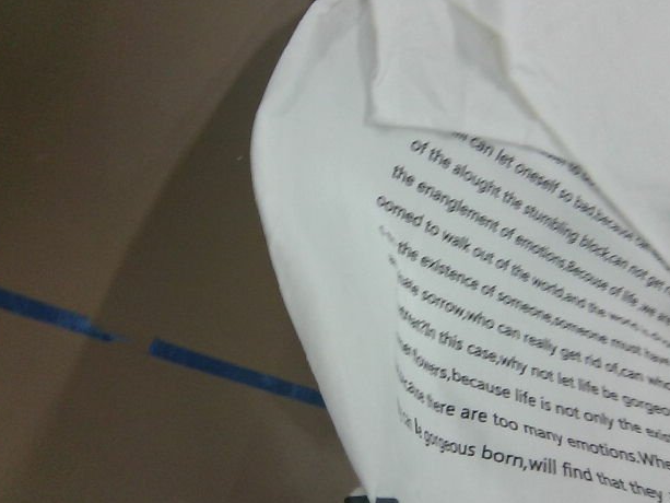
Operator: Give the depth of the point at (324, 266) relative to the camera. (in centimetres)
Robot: The camera is 21.7 cm from the point at (324, 266).
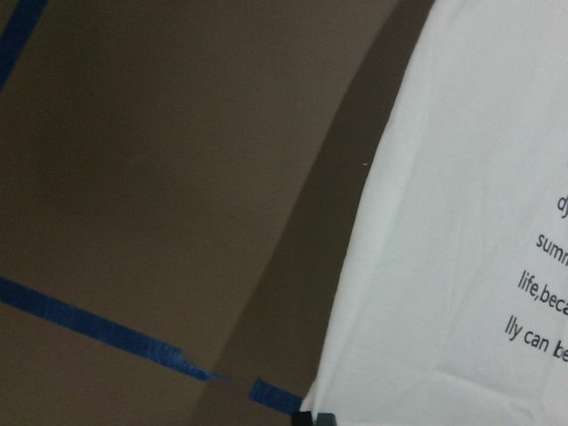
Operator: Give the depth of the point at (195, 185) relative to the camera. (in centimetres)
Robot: The camera is 18.0 cm from the point at (195, 185).
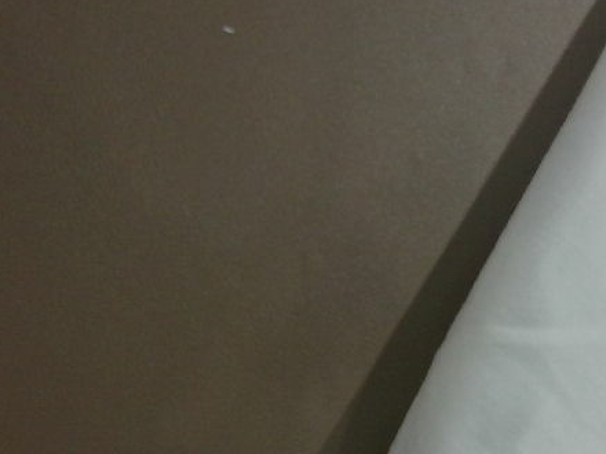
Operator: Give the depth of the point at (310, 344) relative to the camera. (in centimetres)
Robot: The camera is 15.3 cm from the point at (310, 344).
